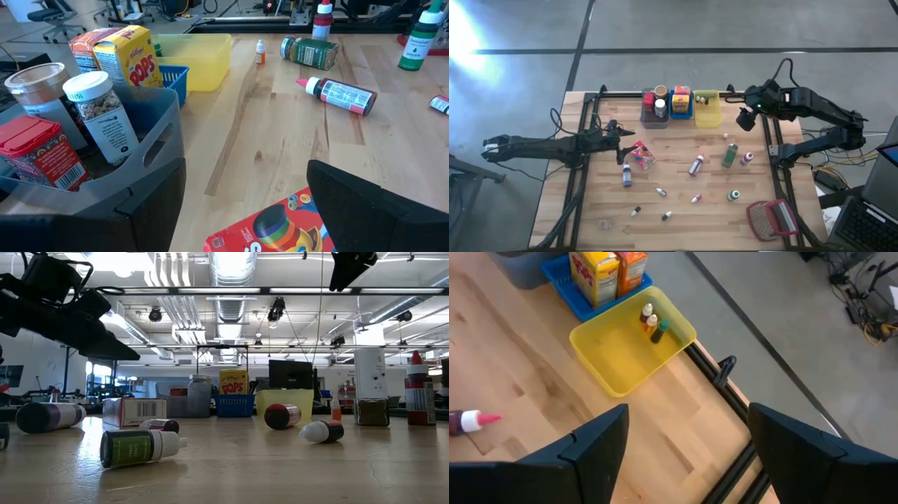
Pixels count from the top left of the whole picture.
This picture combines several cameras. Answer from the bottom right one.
<question>Tell me whether the jaws would still fall short of the orange box at (631,266) once pushed 690 mm along their axis. Yes or no?</question>
<answer>no</answer>
<question>Tell me whether the jaws would still fall short of the yellow box at (595,272) once pushed 100 mm along their axis. Yes or no?</question>
<answer>yes</answer>
<question>Say the move that gets the fingers lined up with the yellow box at (595,272). A rough figure will do. Reply in plain English.</question>
<answer>That's 121 mm to the left and 82 mm up.</answer>
<question>From the wrist camera, does the orange box at (631,266) show up left or right of the gripper? Reply in plain English.</question>
<answer>Looks like left.</answer>
